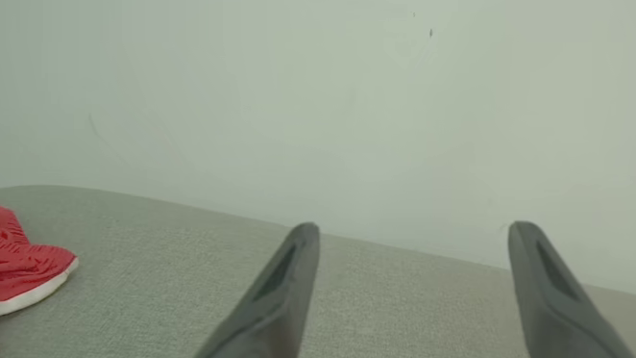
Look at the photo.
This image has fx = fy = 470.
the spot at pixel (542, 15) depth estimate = 59.5 cm
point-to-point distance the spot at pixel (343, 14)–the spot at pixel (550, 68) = 29.0 cm
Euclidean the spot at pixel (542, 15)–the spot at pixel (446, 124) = 19.1 cm
